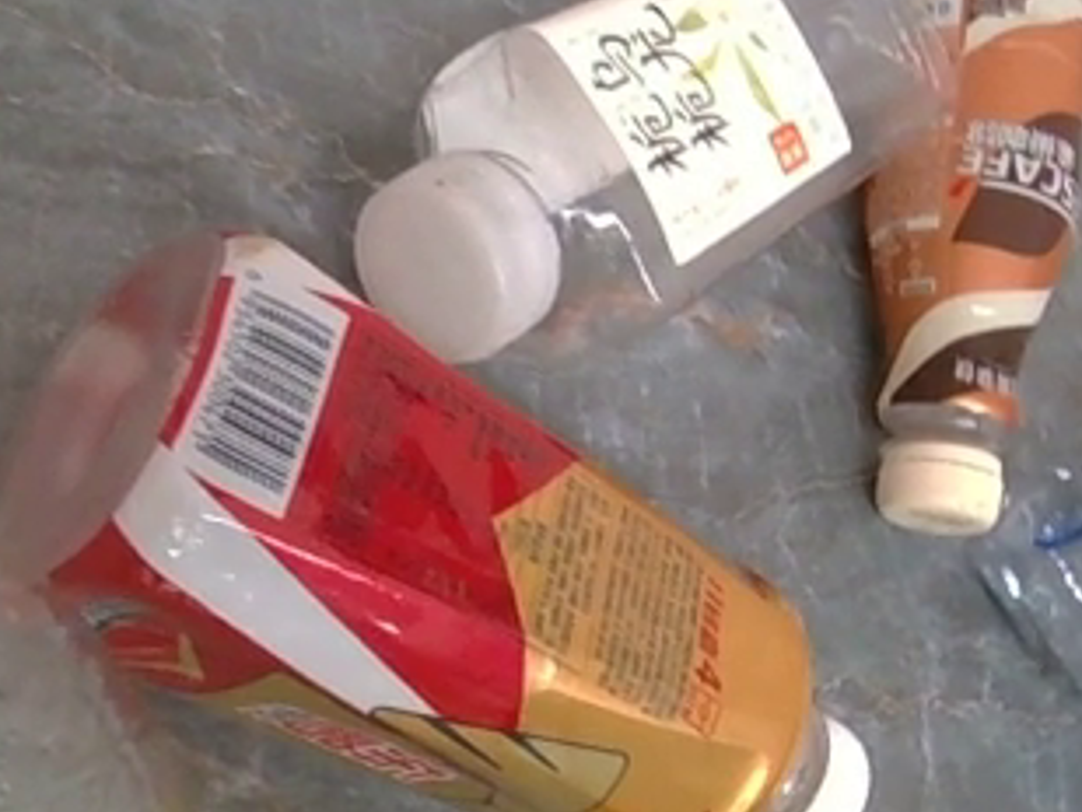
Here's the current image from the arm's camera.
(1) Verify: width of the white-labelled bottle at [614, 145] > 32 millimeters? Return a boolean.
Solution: True
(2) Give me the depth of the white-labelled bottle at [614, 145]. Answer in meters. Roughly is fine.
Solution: 0.28 meters
